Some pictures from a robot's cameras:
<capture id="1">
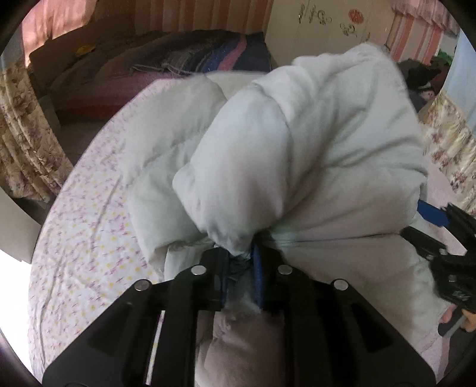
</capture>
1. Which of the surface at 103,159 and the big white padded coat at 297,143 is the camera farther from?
surface at 103,159
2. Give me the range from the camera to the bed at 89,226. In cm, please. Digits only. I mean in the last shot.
12.3
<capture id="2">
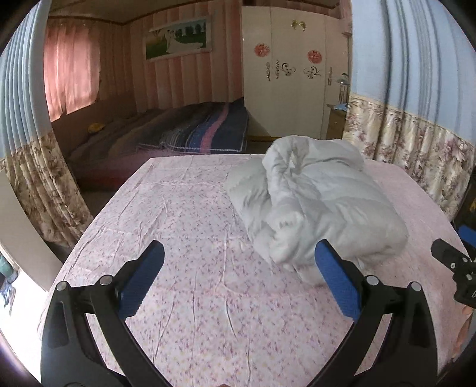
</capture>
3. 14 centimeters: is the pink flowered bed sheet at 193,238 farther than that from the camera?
Yes
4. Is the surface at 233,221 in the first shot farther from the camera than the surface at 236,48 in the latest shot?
No
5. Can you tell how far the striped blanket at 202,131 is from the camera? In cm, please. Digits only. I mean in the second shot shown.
147.9
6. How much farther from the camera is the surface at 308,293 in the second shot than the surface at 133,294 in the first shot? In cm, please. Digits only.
16.3
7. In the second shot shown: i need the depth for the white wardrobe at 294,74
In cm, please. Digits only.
211.7
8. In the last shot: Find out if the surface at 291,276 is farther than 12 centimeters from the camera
Yes
